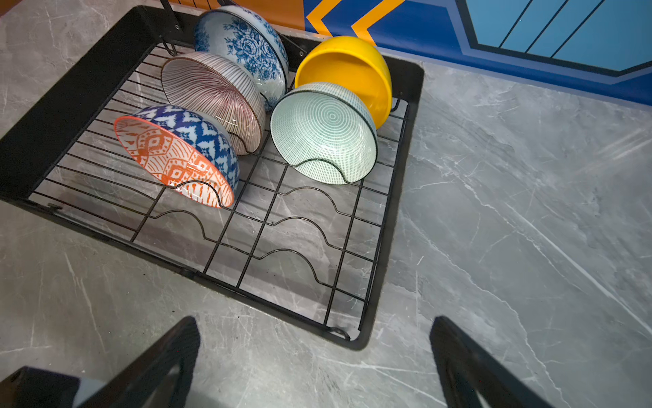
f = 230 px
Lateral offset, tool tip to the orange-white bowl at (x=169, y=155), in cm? 16.7 centimetres to the left
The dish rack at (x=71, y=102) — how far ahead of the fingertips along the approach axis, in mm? 251 millimetres
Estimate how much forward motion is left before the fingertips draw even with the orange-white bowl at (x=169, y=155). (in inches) 7.6 inches
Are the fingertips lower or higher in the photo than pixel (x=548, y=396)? higher
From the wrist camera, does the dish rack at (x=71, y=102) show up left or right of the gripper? left
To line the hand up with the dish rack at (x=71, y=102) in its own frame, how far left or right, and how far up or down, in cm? 31.0 centimetres to the left, 5.7 centimetres up
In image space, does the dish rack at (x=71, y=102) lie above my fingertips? yes
